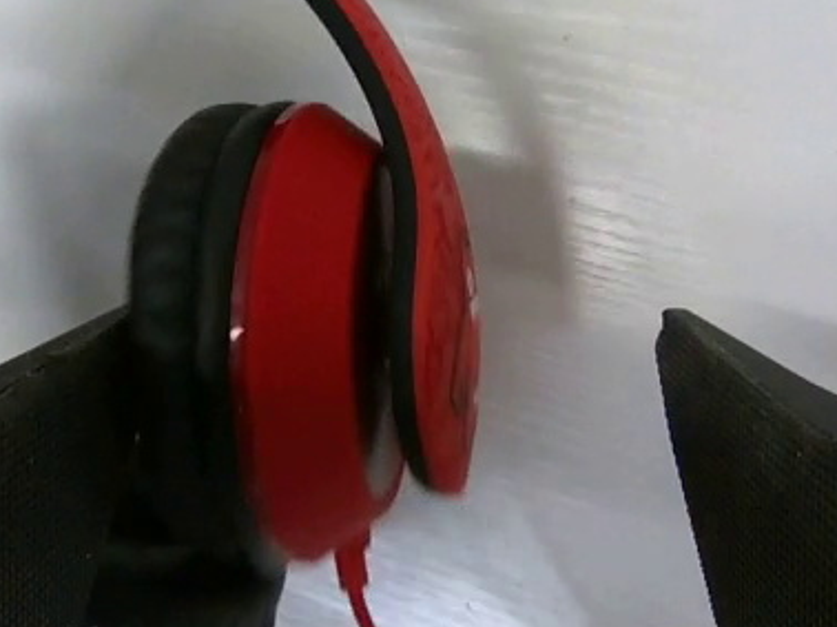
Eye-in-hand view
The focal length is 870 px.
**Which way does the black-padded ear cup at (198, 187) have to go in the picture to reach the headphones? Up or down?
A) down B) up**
A)

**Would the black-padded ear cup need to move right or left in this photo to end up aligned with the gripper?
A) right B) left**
A)

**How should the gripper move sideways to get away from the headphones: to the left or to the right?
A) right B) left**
A)

